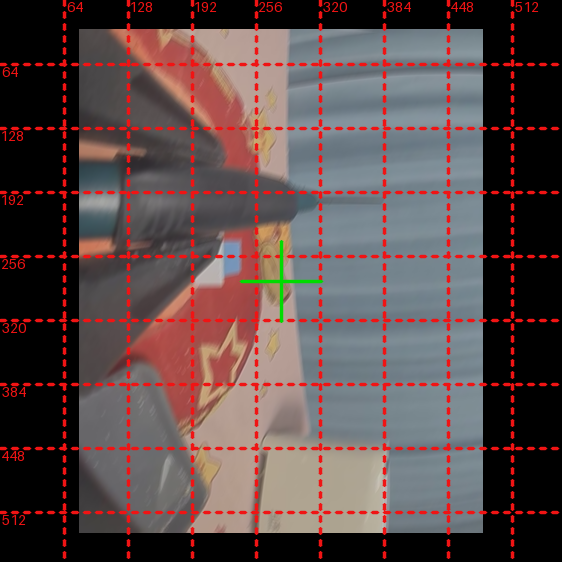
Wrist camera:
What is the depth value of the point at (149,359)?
Approx. 0.193 m.
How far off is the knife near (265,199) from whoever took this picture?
Approx. 0.089 m.
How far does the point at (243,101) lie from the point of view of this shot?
Approx. 0.273 m.
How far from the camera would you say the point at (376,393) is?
Approx. 0.966 m.
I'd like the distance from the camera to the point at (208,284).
Approx. 0.234 m.
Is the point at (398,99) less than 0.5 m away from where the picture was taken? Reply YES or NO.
NO.
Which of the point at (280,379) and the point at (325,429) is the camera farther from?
The point at (325,429).
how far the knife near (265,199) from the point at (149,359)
Approx. 0.167 m.
